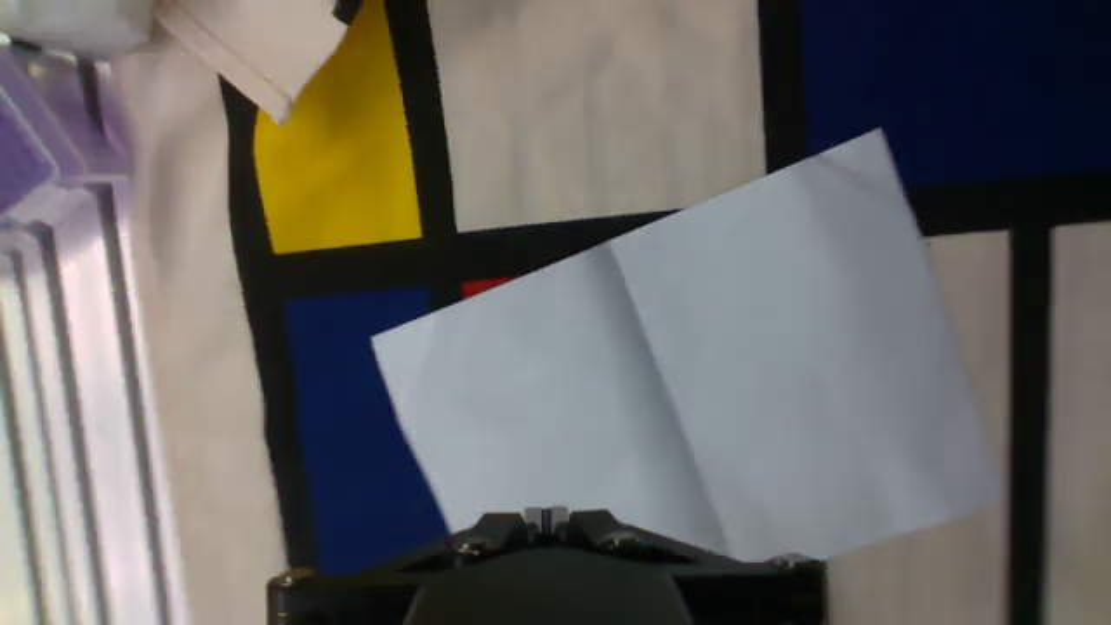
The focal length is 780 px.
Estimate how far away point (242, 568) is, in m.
0.453
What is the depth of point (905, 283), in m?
0.362
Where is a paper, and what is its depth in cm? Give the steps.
Position in the image: (703, 382)
Endpoints: (438, 500), (942, 314)
Size in pixels = √((942 − 438)² + (500 − 314)²) = 537 px
Physical size ≈ 25.7 cm
Depth = focal length × physical size ÷ size in pixels = 780 × 25.7 ÷ 537 = 37.3 cm
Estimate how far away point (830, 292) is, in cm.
36.4
